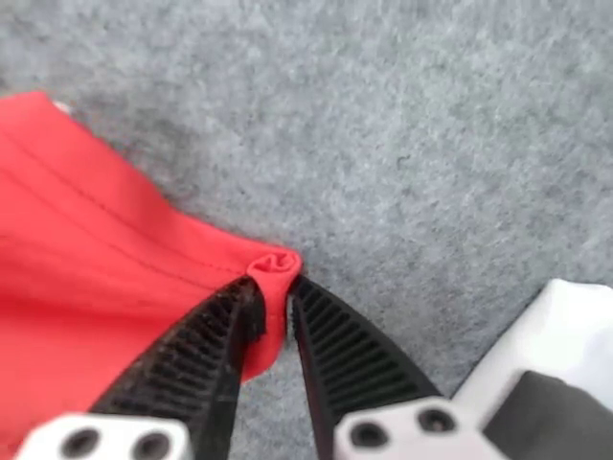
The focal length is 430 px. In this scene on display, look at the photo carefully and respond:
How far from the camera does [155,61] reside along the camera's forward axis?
0.102 metres

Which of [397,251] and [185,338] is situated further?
[397,251]

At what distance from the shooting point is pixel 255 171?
11.1 centimetres

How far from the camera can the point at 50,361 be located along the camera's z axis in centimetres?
11.5

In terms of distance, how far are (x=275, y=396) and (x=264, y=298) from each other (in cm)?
3.5

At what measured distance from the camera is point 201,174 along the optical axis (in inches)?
4.35

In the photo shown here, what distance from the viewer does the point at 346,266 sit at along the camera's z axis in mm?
120

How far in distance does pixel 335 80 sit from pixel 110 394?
0.083 metres

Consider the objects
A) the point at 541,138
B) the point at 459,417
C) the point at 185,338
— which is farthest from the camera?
the point at 541,138

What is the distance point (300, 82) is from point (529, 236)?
0.076m

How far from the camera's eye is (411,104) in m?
0.109

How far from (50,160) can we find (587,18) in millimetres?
134

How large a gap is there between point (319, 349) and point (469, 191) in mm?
59

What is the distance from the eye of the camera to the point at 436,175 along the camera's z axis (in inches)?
4.52

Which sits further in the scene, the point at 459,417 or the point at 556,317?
the point at 556,317

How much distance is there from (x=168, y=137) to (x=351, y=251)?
56mm

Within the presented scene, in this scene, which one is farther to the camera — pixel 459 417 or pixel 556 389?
pixel 556 389

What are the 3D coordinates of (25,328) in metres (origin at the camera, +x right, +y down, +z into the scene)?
(-0.071, 0.027, 0.113)

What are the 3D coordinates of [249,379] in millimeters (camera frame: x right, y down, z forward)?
(-15, 45, 127)

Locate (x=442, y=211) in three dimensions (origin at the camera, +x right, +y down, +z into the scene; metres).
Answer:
(0.038, -0.004, 0.118)

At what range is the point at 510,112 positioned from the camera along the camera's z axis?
11.1 cm

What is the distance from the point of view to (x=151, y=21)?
0.100 metres

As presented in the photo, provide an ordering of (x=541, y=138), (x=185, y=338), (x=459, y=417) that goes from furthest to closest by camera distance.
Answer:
(x=541, y=138), (x=185, y=338), (x=459, y=417)
